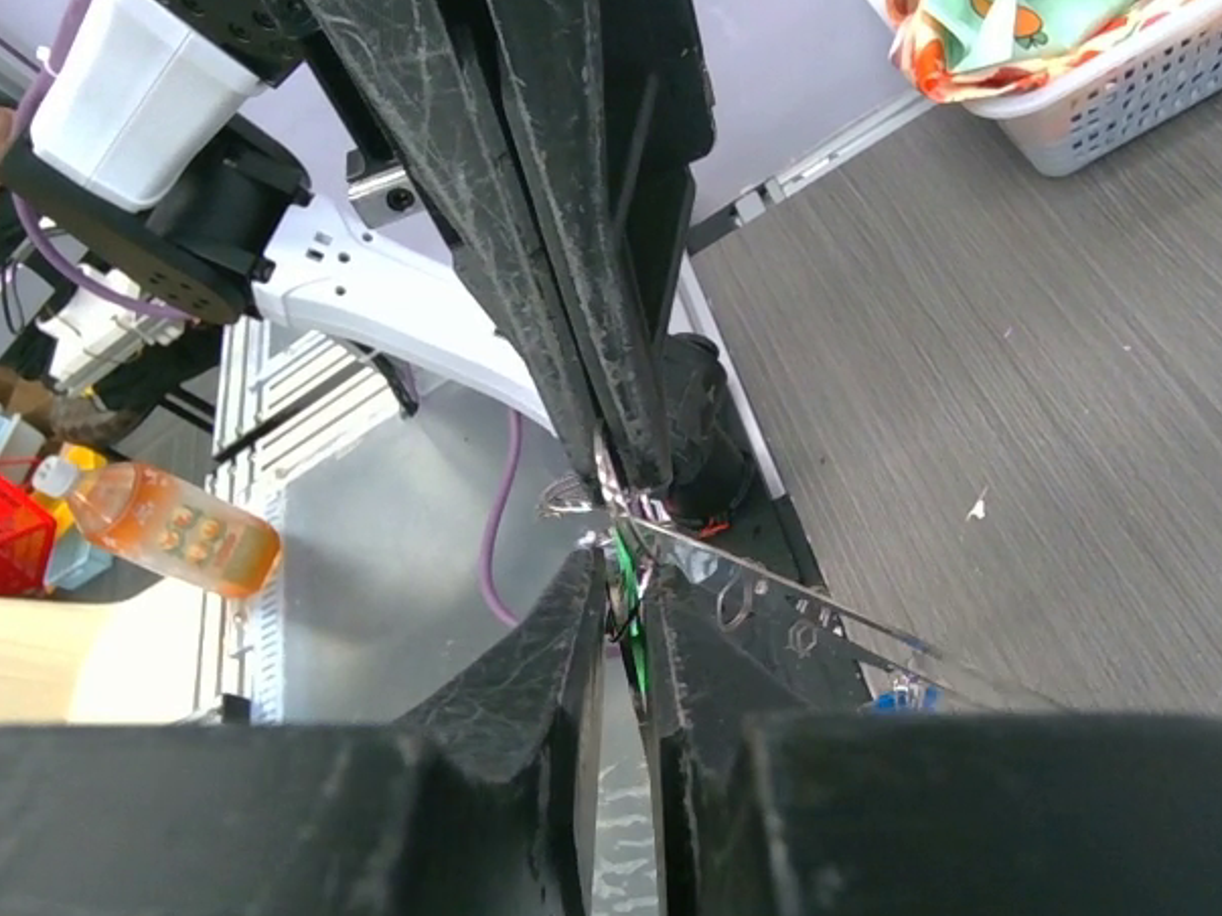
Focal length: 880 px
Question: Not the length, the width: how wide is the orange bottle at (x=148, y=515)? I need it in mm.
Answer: 77 millimeters

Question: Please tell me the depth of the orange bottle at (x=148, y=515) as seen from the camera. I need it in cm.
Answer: 71.8 centimeters

